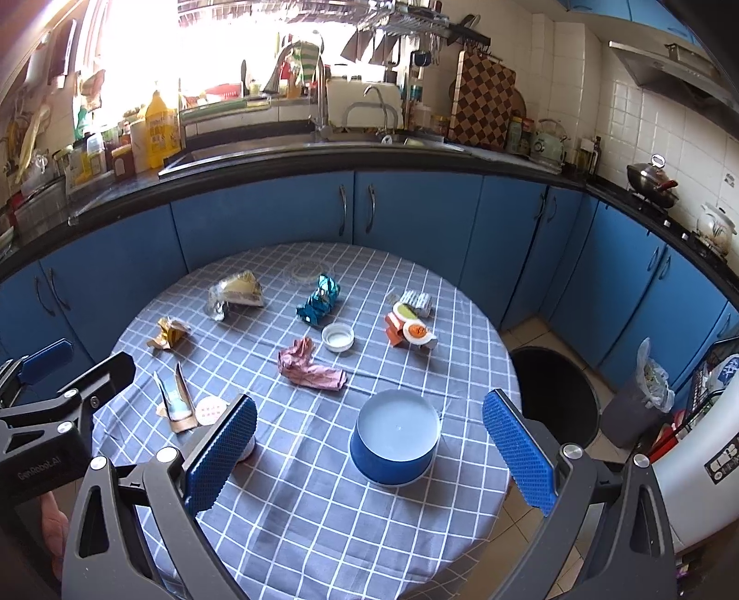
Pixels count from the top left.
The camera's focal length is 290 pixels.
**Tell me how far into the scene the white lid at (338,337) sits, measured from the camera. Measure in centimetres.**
About 36.4 cm

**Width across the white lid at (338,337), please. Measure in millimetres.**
About 42 mm

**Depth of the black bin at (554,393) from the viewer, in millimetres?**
About 479 mm

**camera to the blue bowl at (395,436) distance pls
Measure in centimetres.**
About 21.5 cm

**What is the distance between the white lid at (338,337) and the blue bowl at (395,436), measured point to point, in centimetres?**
About 17.5 cm

